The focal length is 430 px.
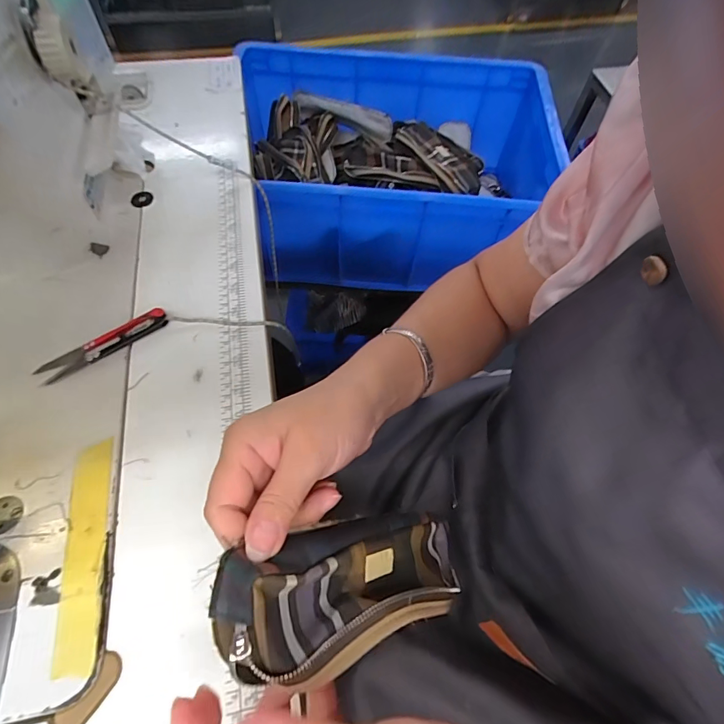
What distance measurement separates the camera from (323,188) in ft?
1.782

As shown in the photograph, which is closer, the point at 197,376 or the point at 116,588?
the point at 116,588

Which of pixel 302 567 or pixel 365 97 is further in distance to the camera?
pixel 365 97

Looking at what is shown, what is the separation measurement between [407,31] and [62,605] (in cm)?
232.5

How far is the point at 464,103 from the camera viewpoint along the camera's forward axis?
750mm

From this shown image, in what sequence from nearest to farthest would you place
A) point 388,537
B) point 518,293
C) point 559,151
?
point 388,537 → point 518,293 → point 559,151

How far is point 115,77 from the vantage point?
51.1 cm

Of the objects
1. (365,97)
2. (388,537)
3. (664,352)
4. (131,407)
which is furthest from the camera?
(365,97)

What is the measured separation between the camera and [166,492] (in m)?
0.300

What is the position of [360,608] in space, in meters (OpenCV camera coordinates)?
(-0.001, 0.131, 0.227)

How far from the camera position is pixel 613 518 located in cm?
22.3

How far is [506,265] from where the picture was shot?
14.51 inches

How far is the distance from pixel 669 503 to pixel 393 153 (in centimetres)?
62.9

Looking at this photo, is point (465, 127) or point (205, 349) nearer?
point (205, 349)

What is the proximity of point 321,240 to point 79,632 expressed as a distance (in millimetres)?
512

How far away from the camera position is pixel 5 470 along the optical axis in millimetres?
301

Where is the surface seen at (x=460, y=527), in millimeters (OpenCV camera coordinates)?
(90, 151, 388)

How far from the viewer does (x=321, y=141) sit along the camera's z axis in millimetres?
720

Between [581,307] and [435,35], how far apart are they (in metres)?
2.341

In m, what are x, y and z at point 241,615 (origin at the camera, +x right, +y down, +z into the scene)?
(-0.056, 0.118, 0.198)

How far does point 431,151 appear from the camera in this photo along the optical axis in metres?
0.665

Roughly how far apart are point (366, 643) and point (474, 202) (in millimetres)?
507

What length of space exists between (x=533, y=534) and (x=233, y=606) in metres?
0.192
